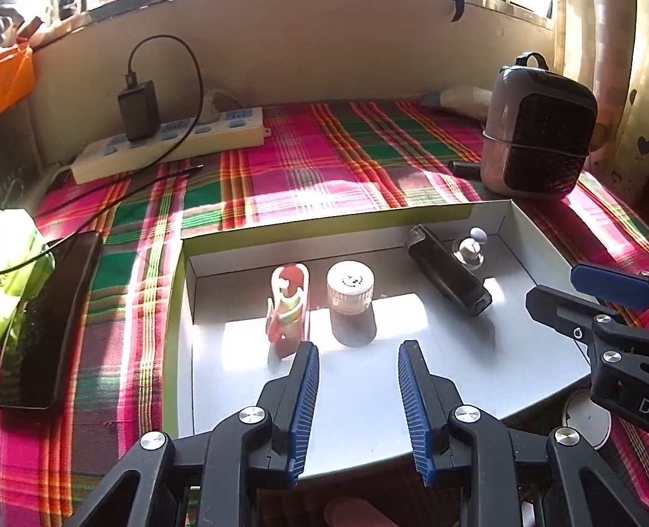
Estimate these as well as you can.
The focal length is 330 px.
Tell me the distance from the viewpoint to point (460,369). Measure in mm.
around 169 mm
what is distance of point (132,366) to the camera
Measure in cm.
around 17.3 cm
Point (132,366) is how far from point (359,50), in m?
around 0.500 m
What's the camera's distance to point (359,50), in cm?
around 43.8 cm
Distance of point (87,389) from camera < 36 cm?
yes
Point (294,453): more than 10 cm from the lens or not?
no
